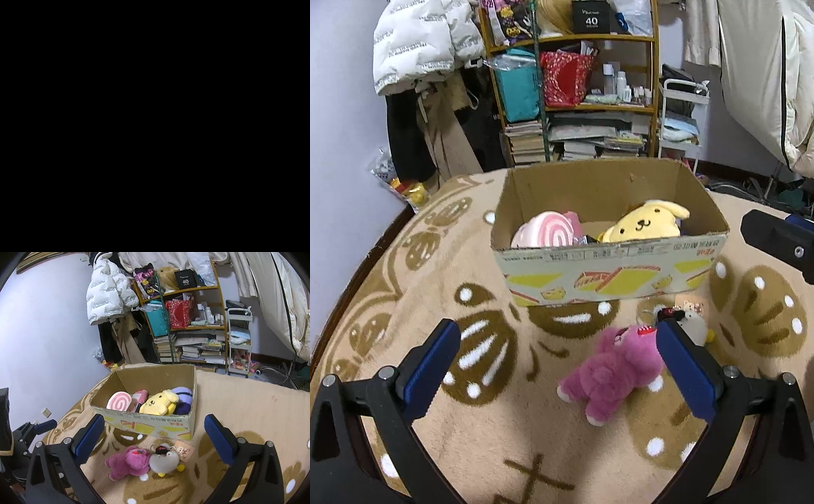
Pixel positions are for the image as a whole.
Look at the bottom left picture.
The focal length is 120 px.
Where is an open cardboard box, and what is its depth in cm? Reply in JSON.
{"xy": [155, 425], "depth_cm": 22.5}
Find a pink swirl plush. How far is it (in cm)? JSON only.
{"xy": [119, 402], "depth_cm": 29.9}
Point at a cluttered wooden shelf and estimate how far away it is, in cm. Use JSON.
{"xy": [186, 327], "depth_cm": 89.6}
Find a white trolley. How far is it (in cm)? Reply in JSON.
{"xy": [240, 343], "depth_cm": 68.9}
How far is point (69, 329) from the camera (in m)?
0.93
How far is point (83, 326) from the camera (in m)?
1.04
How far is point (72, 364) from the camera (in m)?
1.04
